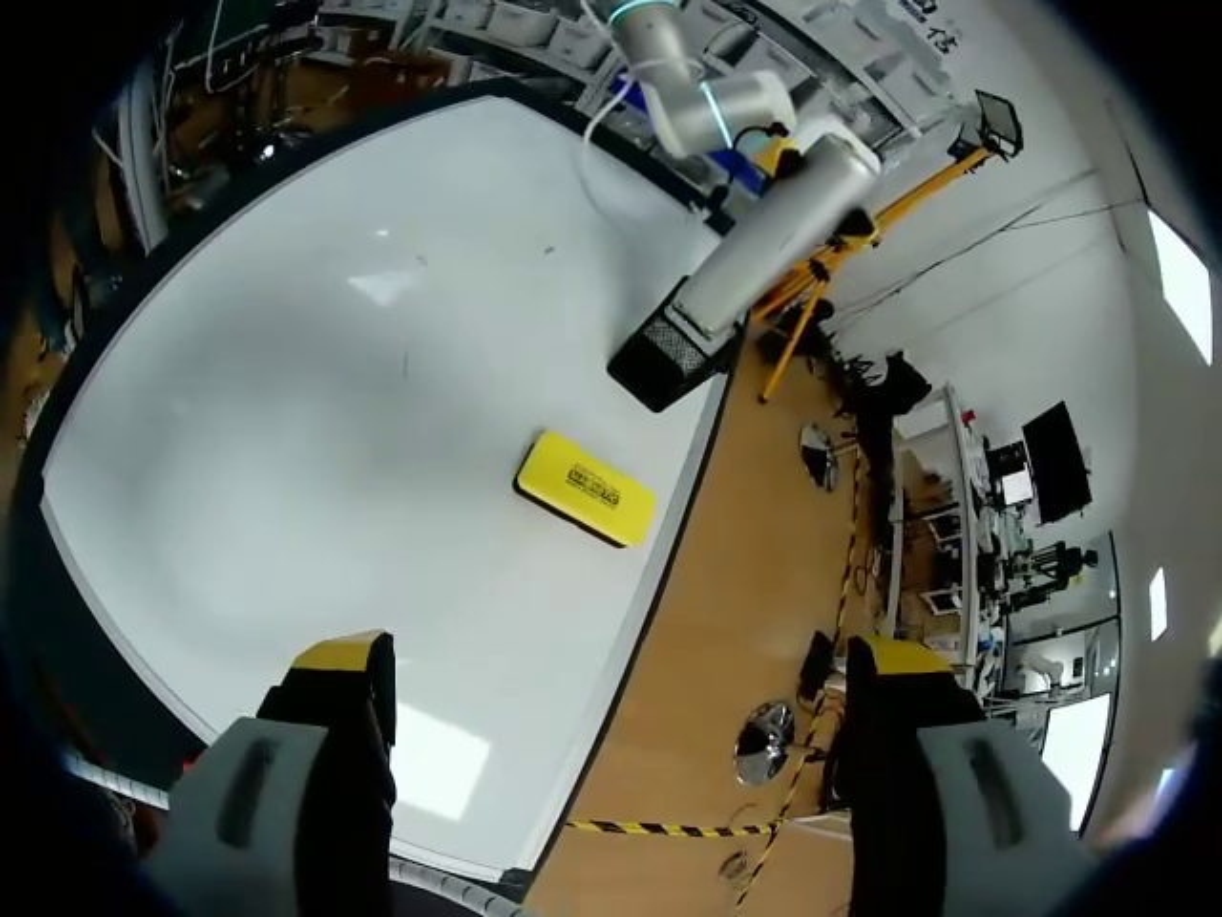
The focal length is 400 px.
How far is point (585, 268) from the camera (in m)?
0.412
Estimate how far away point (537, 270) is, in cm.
37.8
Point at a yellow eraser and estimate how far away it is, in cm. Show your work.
Location: (562, 478)
Opposite edges: (528, 457), (648, 527)
Apparent size = sqrt((648 - 528)**2 + (527 - 457)**2) = 139 px
True size ~ 11.0 cm
Distance = focal length * true size / apparent size = 400 * 11.0 / 139 = 31.7 cm
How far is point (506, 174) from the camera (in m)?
0.403
